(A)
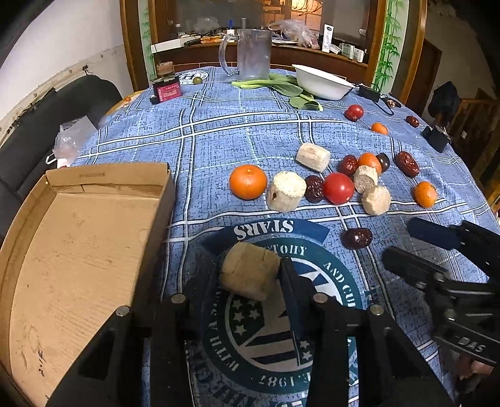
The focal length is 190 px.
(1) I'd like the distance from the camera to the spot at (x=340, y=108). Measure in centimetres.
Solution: Around 32.7 cm.
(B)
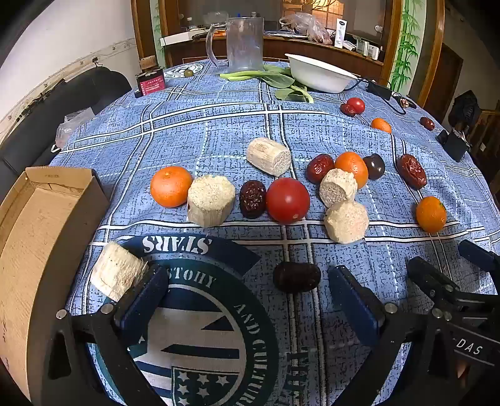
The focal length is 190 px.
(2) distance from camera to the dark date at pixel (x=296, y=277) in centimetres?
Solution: The depth is 9.6 cm.
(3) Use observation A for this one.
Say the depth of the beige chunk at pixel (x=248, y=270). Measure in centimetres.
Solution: Approximately 10.6 cm.
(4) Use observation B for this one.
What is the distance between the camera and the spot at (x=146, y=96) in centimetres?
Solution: It's about 25.7 cm away.
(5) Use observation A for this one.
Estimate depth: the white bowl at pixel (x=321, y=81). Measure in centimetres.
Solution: I'd say 30.3 cm.
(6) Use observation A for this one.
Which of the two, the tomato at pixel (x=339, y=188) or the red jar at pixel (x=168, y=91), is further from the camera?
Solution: I think the red jar.
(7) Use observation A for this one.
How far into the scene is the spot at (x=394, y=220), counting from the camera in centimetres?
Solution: Around 16.5 cm.
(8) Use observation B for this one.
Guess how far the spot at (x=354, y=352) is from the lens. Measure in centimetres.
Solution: About 7.8 cm from the camera.
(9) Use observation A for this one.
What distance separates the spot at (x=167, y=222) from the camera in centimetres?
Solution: Looks like 15.2 cm.
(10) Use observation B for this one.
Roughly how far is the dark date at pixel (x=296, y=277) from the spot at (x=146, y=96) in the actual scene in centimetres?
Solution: My estimate is 35.2 cm.
